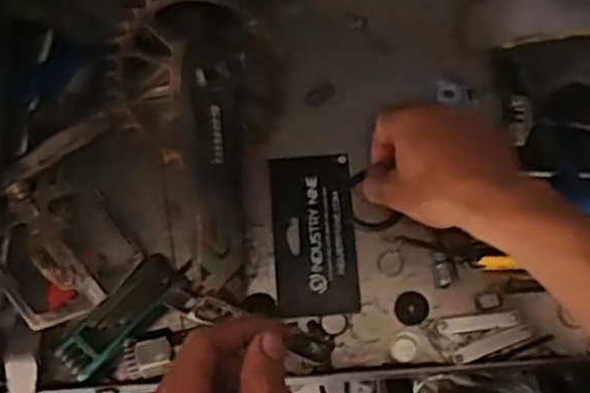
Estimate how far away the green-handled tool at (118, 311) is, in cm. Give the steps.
Opposite edges: (67, 372), (174, 268)
True span across the line of sight: about 11.1 cm
Apparent span = sqrt((174 - 67)^2 + (372 - 268)^2) = 149 px
Focal length: about 770 px
Depth = focal length * true span / apparent span = 770 * 11.1 / 149 = 57.4 cm
